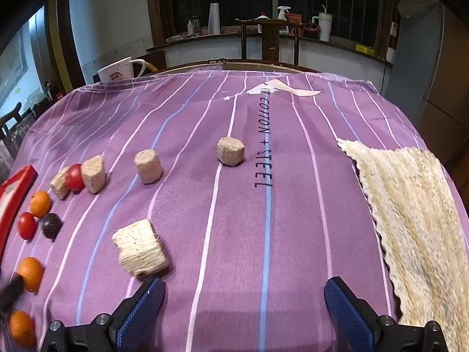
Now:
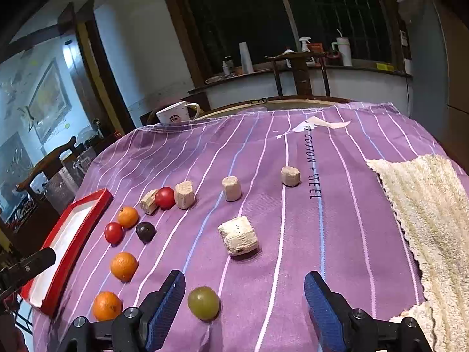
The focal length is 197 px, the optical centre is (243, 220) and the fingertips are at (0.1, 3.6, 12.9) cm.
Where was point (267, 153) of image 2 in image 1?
[207, 118]
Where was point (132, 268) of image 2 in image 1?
[38, 277]
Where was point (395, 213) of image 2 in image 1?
[374, 221]
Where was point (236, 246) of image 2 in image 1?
[135, 270]
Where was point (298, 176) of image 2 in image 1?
[241, 152]
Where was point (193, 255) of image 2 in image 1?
[94, 265]
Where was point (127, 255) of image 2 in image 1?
[31, 260]
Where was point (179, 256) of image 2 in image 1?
[81, 264]
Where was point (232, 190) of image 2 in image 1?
[146, 169]
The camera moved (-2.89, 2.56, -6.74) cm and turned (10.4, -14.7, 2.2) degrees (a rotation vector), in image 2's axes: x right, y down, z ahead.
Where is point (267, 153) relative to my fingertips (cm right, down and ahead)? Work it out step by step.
Match in image 1: (207, 118)
Lens distortion: too large to triangulate
Estimated depth: about 31.6 cm
Right of the camera: about 3.9 cm
Down from the camera: about -11.2 cm
From the fingertips = (right, down, depth) - fingertips = (3.9, -11.2, 31.6) - (0.1, 3.6, 12.9) = (3.8, -14.8, 18.7) cm
Would closing now pinch that exact spot? no
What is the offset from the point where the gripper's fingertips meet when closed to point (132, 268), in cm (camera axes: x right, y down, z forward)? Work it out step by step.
Match in image 1: (38, 277)
Lens distortion: too large to triangulate
Estimated depth: about 19.6 cm
Right of the camera: about -12.8 cm
Down from the camera: about 5.6 cm
From the fingertips = (right, down, depth) - fingertips = (-12.8, 5.6, 19.6) - (0.1, 3.6, 12.9) = (-12.9, 2.0, 6.7) cm
Would closing now pinch that exact spot? no
